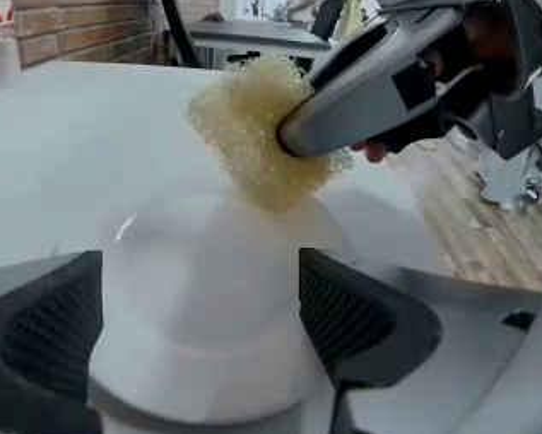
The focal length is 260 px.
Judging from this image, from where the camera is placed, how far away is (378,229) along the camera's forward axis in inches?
7.26

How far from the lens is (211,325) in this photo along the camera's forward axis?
118mm

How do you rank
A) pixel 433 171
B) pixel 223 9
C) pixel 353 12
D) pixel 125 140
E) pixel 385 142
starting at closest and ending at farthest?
pixel 385 142
pixel 125 140
pixel 353 12
pixel 433 171
pixel 223 9

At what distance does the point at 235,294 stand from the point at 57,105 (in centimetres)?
31.9

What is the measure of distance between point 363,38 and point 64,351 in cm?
20.5

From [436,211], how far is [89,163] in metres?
1.672

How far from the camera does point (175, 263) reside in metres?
0.136

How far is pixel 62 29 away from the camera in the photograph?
1.177 feet

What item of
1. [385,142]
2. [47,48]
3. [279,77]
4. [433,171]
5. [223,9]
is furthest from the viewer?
[223,9]

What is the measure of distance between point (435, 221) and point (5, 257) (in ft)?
5.383

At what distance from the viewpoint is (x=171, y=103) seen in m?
0.285

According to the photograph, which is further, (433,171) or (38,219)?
(433,171)

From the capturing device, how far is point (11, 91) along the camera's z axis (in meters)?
0.239

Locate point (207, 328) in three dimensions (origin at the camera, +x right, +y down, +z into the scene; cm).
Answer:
(-2.6, 5.1, 11.7)

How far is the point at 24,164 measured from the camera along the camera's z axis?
0.153m

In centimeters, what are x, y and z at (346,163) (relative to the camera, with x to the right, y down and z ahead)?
(4.5, -3.0, 15.4)

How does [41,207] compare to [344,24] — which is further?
[344,24]

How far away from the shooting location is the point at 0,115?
0.192m

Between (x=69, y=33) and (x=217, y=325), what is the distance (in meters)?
0.702

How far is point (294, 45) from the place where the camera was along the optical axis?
103.2 cm

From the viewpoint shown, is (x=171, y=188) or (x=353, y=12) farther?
(x=353, y=12)

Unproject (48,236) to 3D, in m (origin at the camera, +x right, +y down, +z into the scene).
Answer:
(-0.127, 0.021, 0.122)

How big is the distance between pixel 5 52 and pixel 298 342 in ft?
1.652
